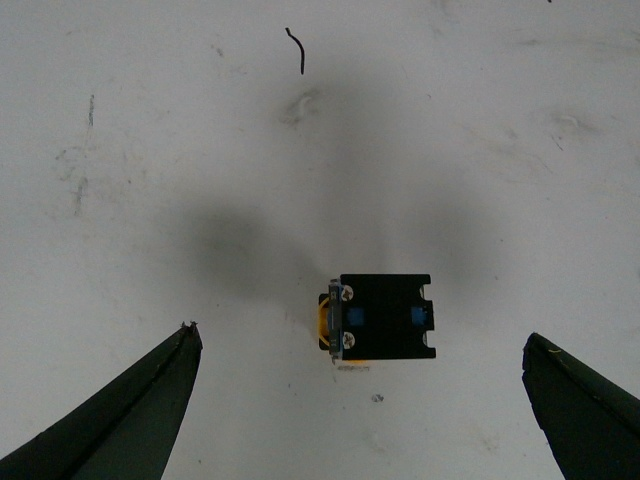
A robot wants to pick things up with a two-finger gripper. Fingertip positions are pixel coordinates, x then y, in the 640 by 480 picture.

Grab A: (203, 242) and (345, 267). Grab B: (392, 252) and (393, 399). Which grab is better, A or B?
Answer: B

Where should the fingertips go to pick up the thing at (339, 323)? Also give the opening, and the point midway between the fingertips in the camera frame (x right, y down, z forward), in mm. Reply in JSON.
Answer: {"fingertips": [[334, 248], [398, 399]], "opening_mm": 67, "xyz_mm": [19, 32, 166]}

